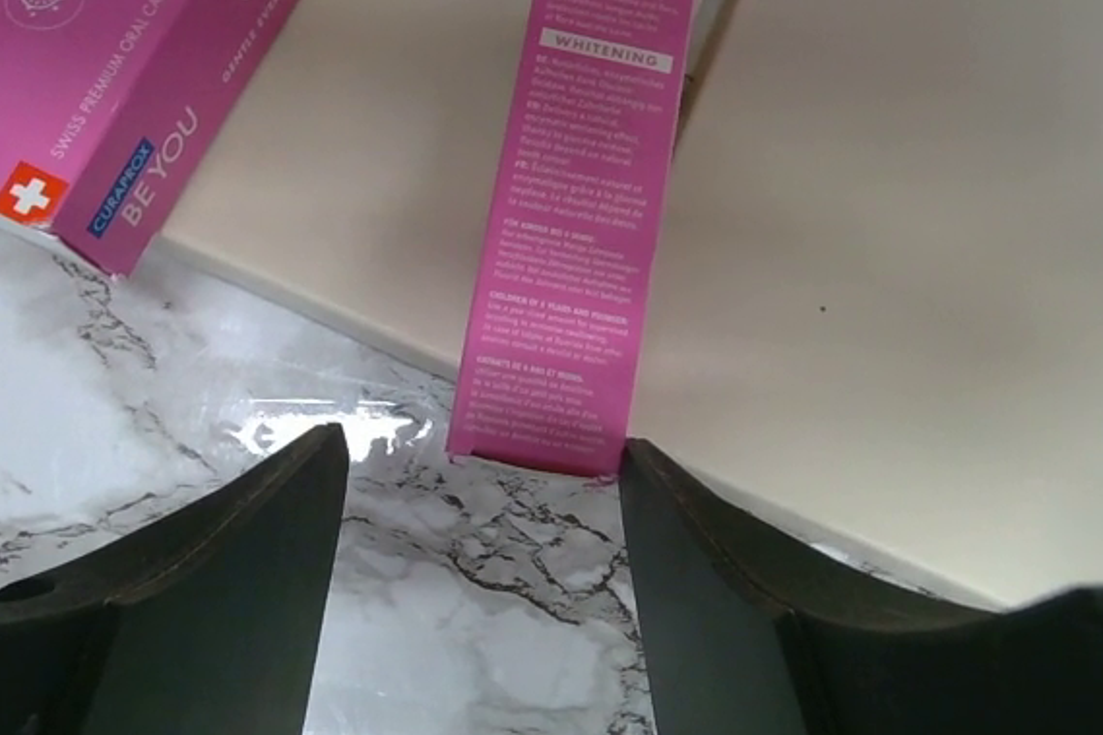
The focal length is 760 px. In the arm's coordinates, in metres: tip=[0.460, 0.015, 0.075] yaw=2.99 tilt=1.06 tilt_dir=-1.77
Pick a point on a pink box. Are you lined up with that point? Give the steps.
Pink box: at (88, 80)
Spot straight below the gripper: (476, 457)
Gap right in the image ~ -0.076 m
Gap up in the image ~ 0.071 m
Image right, in the arm's axes = (cos(yaw), sin(yaw)) = (cos(2.99), sin(2.99)) = (-0.989, 0.151)
Image up, in the arm's axes = (-sin(yaw), cos(yaw)) = (-0.151, -0.989)
Move = gap right * image right + gap up * image up = -0.076 * (-0.989, 0.151) + 0.071 * (-0.151, -0.989) = (0.064, -0.082) m
Target = tip + move = (0.460, 0.015) + (0.064, -0.082) = (0.524, -0.067) m
Distance to move = sqrt(0.064**2 + (-0.082)**2) = 0.104 m
Lined up (within 0.02 m)? 0.104 >= 0.02, so no
